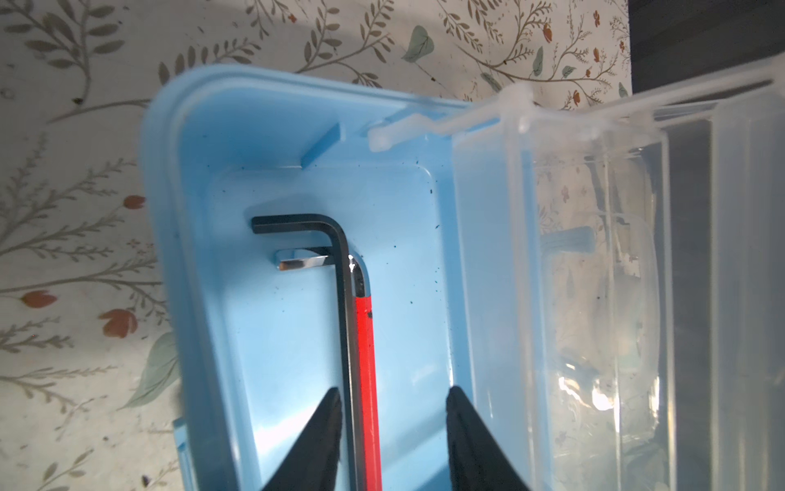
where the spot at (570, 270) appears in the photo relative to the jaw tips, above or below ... Above.
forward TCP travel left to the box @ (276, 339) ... 5 cm.
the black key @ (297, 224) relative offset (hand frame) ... 5 cm to the left / 4 cm up / 7 cm forward.
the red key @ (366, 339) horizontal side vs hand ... Left.
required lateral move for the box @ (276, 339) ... Left.
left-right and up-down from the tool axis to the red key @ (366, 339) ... 1 cm to the left / 3 cm down.
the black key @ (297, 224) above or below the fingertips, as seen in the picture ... Above.
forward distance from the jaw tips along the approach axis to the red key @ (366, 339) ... 6 cm.
